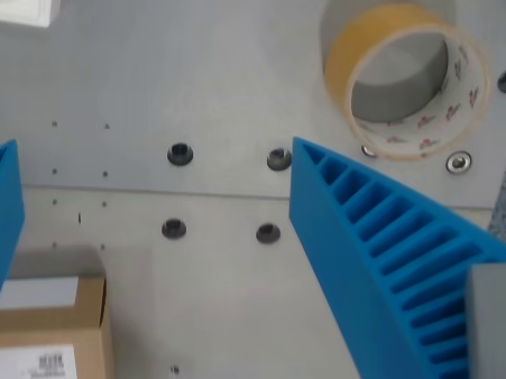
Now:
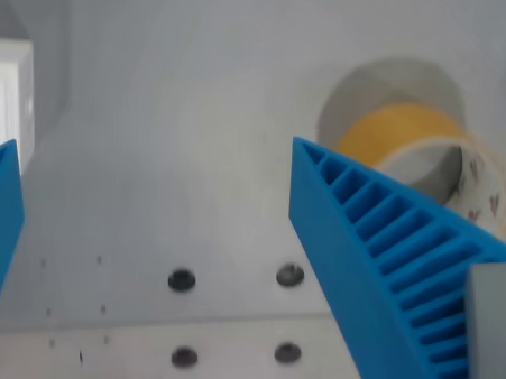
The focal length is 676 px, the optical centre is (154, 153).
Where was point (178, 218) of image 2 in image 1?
[184, 93]
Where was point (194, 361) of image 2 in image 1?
[183, 233]
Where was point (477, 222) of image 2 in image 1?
[454, 116]
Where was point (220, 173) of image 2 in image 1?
[227, 53]
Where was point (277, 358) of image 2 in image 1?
[258, 238]
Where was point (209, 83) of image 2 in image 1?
out of view
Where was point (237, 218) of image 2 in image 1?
[237, 99]
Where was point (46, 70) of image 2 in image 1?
out of view
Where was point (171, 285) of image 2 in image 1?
[169, 158]
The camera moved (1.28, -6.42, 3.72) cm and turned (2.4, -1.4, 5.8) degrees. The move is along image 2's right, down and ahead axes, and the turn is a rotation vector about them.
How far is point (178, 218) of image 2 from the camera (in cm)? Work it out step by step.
Same point in image 1: (184, 93)
Lens distortion: small
Corrected for the turn = (184, 93) rotated by (-2.4, 1.4, -5.8) degrees = (196, 118)
Shift in y = 118 - 218 = -100 px
Pixels from centre = 118 - 153 = -35 px
Depth = (focal length * move down - pixels from centre * move ahead) / shift = (676 * (-6.42) - (-35) * 3.72) / (-100) = (-4339.92 - (-130.2)) / (-100) = -4209.72 / (-100) = 42.1 cm
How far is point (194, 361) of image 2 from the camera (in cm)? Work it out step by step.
Same point in image 1: (183, 233)
Lens distortion: small
Corrected for the turn = (183, 233) rotated by (-2.4, 1.4, -5.8) degrees = (209, 258)
Shift in y = 258 - 361 = -103 px
Pixels from centre = 258 - 153 = 105 px
Depth = (focal length * move down - pixels from centre * move ahead) / shift = (676 * (-6.42) - 105 * 3.72) / (-103) = (-4339.92 - 390.6) / (-103) = -4730.52 / (-103) = 45.9 cm
